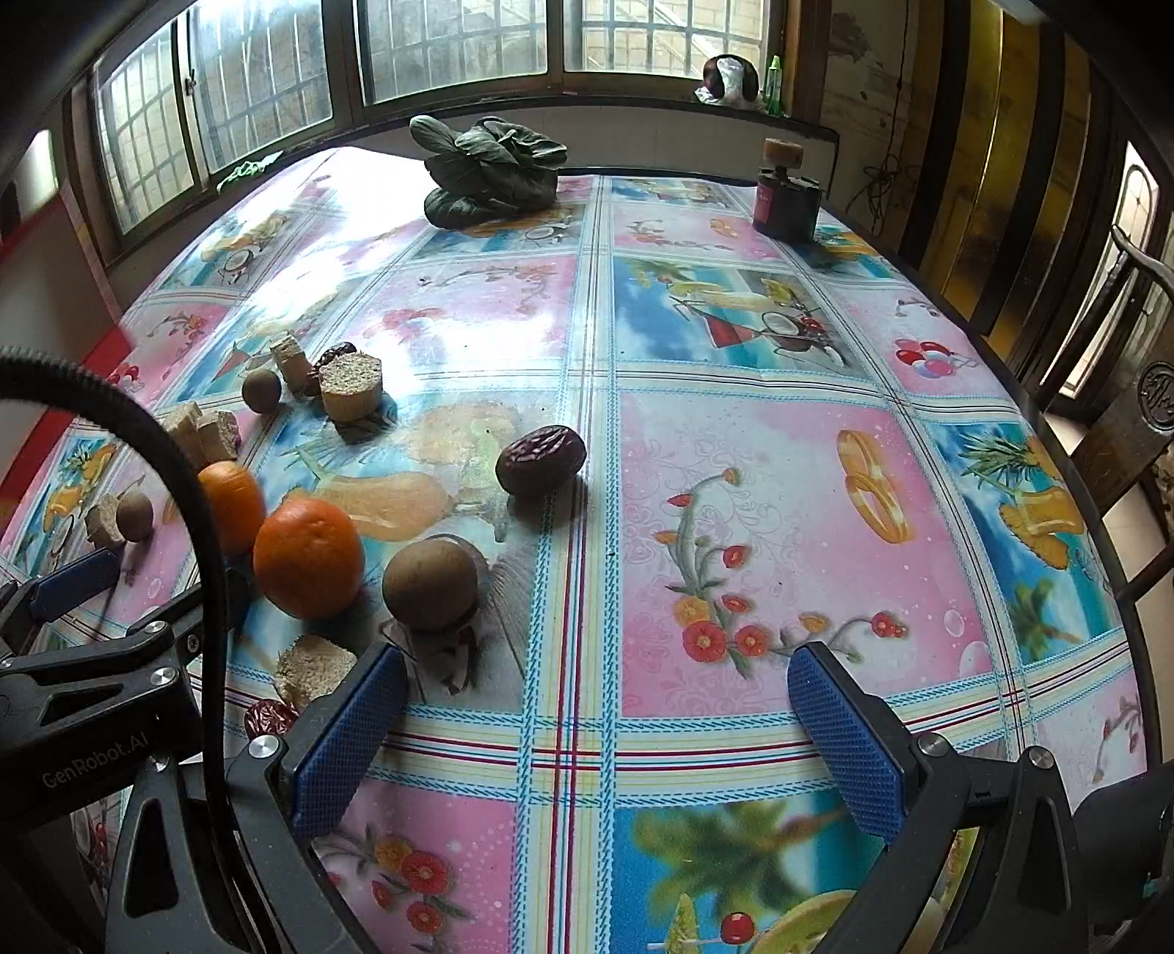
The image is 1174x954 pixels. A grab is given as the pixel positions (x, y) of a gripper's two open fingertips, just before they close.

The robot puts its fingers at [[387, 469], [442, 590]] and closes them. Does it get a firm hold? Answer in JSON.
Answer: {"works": false, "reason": "misses"}

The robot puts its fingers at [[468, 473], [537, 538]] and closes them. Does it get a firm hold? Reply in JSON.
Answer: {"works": false, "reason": "slips"}

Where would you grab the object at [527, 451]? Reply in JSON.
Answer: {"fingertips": [[494, 423], [597, 534]]}

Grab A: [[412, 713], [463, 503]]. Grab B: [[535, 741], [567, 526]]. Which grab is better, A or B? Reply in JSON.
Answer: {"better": "A", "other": "misses"}

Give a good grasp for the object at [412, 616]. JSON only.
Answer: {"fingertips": [[368, 645], [506, 549]]}

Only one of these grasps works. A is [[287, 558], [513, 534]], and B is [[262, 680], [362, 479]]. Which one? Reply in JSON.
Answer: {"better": "B", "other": "blocked"}

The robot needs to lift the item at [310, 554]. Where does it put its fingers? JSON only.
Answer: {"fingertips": [[268, 643], [386, 514]]}

